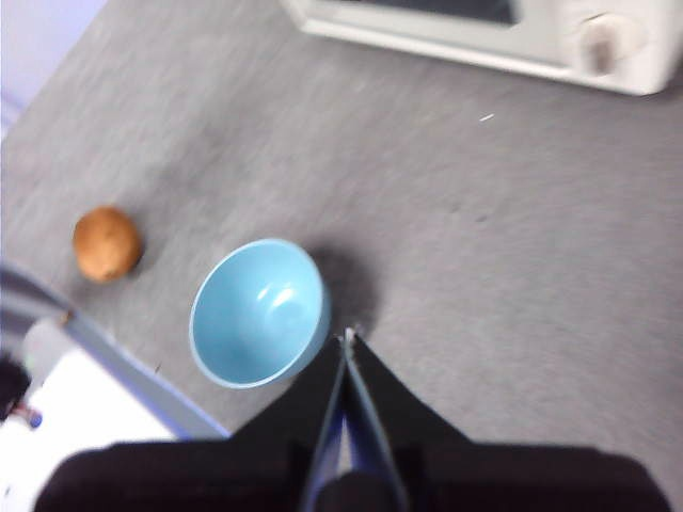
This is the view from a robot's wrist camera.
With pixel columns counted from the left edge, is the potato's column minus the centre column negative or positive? Negative
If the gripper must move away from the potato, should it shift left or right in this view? Right
